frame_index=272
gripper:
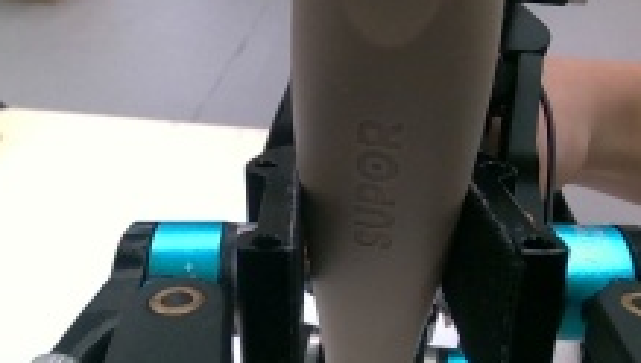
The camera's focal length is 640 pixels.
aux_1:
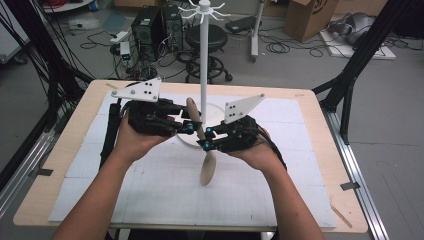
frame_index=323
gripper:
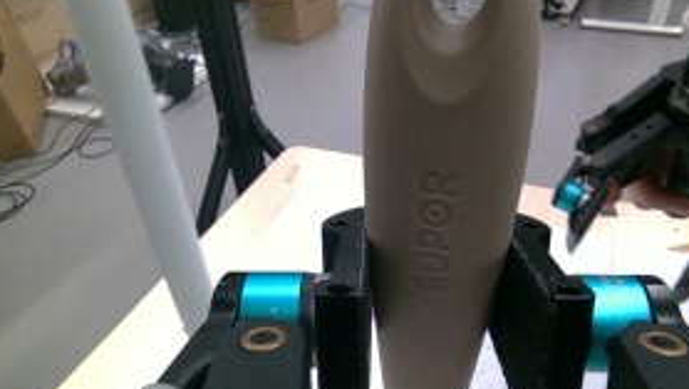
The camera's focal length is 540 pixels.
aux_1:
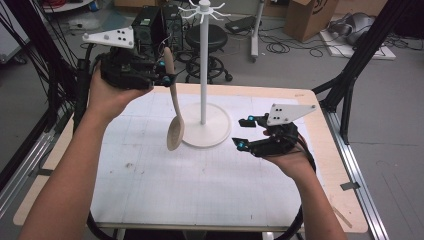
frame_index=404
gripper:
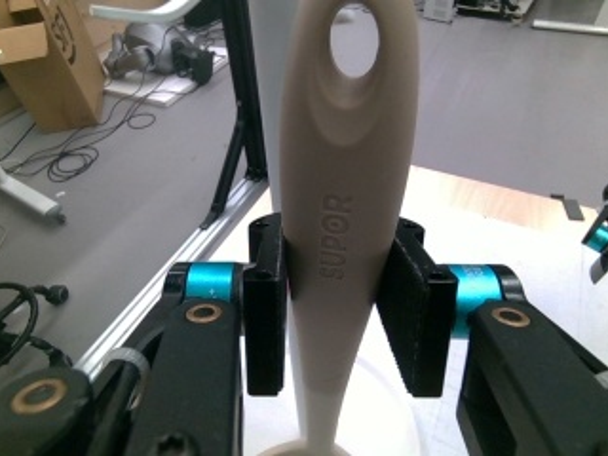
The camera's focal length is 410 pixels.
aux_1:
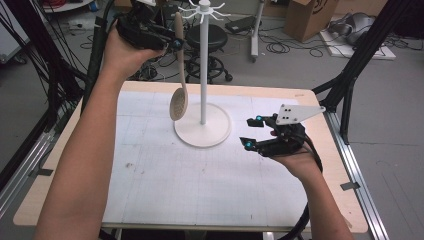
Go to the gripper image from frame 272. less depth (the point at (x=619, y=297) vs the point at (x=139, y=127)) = point at (x=619, y=297)
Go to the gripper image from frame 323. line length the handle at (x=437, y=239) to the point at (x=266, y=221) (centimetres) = 59.9
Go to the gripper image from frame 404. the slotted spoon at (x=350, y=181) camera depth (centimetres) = 7.9
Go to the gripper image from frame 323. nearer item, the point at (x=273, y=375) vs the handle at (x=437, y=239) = point at (x=273, y=375)
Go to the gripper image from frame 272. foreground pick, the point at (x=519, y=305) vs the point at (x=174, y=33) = point at (x=519, y=305)
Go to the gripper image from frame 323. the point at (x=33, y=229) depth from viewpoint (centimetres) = 174.1
